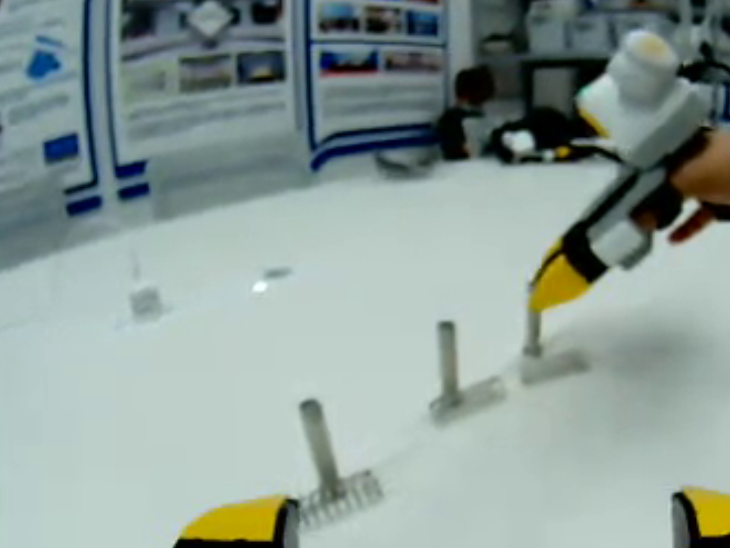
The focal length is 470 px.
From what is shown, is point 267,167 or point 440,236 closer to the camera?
point 440,236

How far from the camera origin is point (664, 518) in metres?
0.174

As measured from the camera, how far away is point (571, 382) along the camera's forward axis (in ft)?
0.983

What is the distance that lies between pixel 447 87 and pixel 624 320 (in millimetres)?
2629

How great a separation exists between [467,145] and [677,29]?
5.028 ft

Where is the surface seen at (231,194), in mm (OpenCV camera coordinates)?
(-332, -191, 1116)

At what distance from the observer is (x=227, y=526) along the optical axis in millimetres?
93

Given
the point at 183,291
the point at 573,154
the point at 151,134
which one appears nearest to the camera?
the point at 183,291

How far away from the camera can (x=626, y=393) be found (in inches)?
10.77

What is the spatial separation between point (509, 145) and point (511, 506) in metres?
1.237

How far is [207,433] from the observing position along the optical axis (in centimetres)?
29.7

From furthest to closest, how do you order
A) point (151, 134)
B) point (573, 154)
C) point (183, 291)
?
point (151, 134), point (573, 154), point (183, 291)

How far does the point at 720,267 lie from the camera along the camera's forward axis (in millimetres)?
451

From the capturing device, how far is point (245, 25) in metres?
1.988

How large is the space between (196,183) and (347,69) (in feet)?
5.120

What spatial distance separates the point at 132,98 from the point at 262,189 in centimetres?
119.2

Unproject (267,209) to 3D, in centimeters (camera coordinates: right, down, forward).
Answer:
(-20.8, -13.3, 97.4)

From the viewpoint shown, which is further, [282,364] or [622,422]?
[282,364]

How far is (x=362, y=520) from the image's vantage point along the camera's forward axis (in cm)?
21.6

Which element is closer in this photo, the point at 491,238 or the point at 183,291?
the point at 183,291

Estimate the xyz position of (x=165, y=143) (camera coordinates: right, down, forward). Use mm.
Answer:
(-938, -580, 1969)

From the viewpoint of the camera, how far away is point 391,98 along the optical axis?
8.278 ft

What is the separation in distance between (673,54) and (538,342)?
0.751 ft
